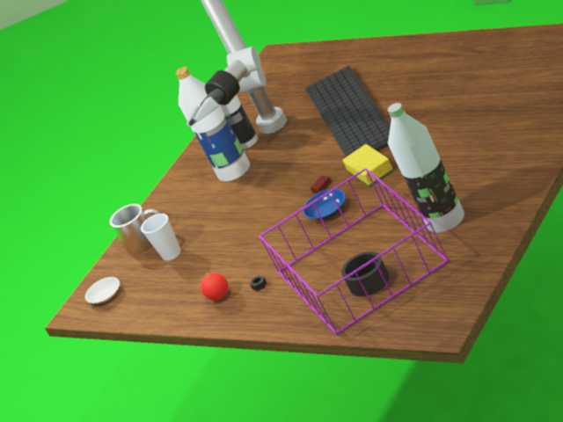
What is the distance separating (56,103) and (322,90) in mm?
2370

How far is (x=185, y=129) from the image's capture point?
5.944m

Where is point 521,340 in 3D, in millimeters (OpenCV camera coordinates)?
(612, 331, 4335)

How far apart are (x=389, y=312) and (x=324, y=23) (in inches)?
108.14

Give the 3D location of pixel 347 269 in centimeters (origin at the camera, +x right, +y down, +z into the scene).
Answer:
(14.3, 12.6, 366.4)

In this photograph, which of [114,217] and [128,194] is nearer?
[114,217]

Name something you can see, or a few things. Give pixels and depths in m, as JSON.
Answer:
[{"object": "block", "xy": [320, 184], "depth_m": 4.019}, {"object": "bottle", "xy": [423, 171], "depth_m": 3.609}]

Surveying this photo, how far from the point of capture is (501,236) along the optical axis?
3.597 meters

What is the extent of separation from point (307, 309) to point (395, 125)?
446mm

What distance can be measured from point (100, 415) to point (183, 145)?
1327mm

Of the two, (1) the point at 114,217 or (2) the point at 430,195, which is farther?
(1) the point at 114,217

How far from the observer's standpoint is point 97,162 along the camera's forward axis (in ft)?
19.752

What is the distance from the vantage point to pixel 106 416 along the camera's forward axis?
480.7 centimetres

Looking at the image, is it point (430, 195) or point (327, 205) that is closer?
point (430, 195)

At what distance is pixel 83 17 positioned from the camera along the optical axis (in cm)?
707.2

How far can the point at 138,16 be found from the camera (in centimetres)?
685.3

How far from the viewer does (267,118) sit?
432.2 centimetres

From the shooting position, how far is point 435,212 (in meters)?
3.668
